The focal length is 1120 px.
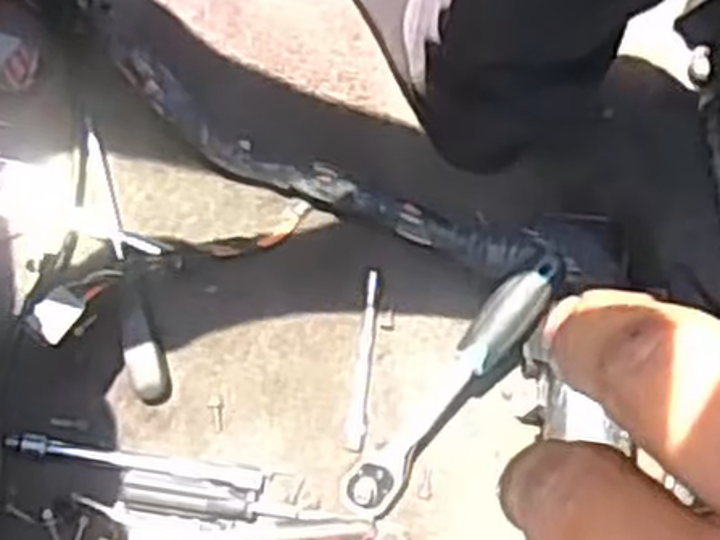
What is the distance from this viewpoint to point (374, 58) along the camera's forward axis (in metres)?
0.79

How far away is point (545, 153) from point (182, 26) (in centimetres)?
26.6

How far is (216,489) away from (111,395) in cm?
9.4

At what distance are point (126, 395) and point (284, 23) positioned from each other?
0.933ft

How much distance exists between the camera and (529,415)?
0.75m

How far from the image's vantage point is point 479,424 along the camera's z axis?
75.8 cm

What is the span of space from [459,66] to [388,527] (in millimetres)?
293

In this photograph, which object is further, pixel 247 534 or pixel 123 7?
pixel 123 7

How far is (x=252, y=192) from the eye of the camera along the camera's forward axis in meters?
0.77

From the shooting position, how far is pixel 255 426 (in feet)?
2.41

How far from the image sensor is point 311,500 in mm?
723

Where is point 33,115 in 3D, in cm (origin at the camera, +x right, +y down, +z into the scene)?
(-22.5, -10.7, 76.9)

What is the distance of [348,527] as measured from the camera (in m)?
0.72

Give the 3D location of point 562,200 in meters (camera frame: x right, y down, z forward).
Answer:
(0.138, -0.047, 0.780)

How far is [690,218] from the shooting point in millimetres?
769

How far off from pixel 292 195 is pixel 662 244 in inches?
9.88

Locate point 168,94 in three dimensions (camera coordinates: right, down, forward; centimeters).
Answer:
(-12.5, -11.4, 73.1)

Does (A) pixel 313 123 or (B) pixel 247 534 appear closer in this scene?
(B) pixel 247 534

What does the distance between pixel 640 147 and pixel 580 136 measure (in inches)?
1.58

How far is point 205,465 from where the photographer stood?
722 mm
